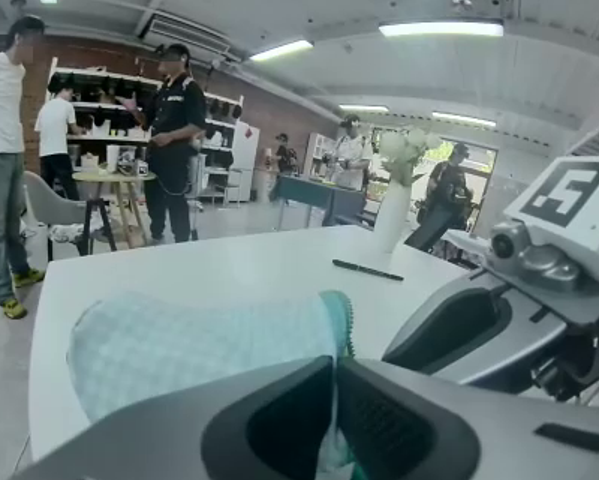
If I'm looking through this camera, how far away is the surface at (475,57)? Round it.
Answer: around 1.9 m
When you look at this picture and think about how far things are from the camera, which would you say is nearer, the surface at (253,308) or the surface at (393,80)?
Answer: the surface at (253,308)
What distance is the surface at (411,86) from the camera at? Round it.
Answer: around 3.4 m
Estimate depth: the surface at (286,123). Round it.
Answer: around 4.8 m
